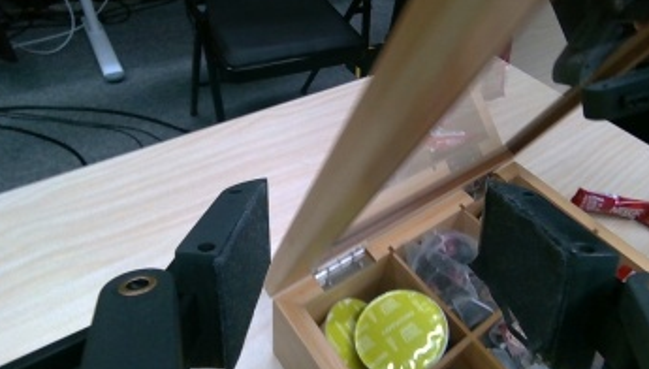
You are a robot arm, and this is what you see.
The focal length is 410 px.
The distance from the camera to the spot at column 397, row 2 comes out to 62.5 inches.
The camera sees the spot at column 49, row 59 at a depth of 63.5 inches.
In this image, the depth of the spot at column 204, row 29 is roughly 36.9 inches.
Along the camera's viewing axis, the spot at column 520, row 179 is 12.5 inches out.
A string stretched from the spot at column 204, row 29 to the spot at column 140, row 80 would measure 30.0 inches.
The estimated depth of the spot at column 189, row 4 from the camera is 40.2 inches.
